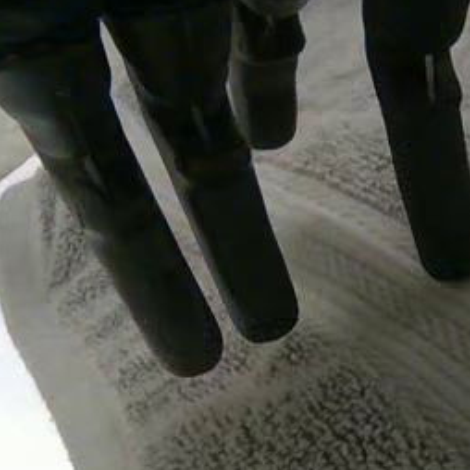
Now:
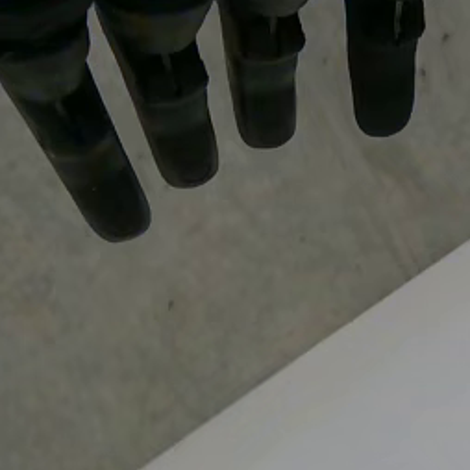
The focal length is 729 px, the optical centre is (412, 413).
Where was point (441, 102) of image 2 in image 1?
out of view
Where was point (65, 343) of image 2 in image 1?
out of view
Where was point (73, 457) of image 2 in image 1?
out of view
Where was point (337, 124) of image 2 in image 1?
out of view
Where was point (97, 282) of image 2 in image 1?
out of view
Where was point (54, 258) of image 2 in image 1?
out of view
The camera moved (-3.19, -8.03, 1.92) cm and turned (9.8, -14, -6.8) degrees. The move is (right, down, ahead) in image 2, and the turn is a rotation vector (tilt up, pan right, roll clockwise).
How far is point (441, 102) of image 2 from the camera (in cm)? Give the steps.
Match in image 1: out of view, so can't triangulate
Depth by eye ≈ 67.8 cm
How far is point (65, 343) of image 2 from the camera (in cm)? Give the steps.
Match in image 1: out of view, so can't triangulate
Depth by eye ≈ 59.2 cm
